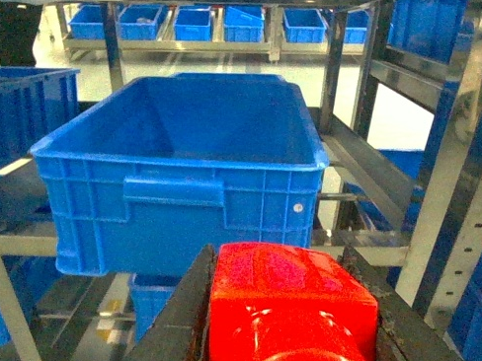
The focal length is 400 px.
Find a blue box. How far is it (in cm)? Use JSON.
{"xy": [129, 176], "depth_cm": 41.9}
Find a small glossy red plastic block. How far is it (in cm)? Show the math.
Pixel: (291, 291)
Opposite edges: (210, 319), (376, 319)
Apparent span = 376 - 210 = 166 px
True span ~ 3.0 cm
Distance from the camera = focal length * true span / apparent span = 400 * 3.0 / 166 = 7.2 cm
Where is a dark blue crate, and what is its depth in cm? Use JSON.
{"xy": [147, 289], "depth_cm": 83.3}
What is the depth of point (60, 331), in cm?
87.0
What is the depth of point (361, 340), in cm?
7.2
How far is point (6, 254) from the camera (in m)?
0.61
